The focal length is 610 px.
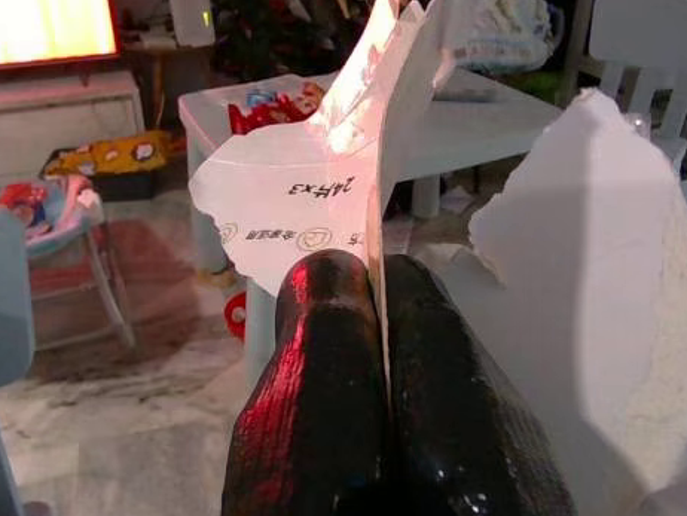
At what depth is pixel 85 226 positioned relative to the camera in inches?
45.79

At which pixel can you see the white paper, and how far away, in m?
(333, 158), 0.146 m

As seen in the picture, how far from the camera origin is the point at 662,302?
0.095m

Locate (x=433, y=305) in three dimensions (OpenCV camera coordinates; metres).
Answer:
(0.011, 0.006, 0.079)

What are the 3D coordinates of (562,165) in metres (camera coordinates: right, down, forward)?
(0.039, -0.017, 0.110)

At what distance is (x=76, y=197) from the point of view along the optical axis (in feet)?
4.182

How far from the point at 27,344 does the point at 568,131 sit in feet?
2.068

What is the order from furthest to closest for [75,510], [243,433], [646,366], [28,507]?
[75,510]
[28,507]
[646,366]
[243,433]

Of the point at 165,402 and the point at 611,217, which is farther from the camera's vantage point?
the point at 165,402

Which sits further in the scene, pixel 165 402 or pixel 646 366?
pixel 165 402

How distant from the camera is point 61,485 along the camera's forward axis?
41.77 inches

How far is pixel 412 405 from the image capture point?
0.209 ft

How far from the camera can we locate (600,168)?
0.107m

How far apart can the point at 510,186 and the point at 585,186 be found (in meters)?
0.013

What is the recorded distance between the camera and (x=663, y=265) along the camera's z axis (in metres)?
0.096

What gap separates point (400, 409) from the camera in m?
0.065

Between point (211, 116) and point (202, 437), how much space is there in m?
0.640
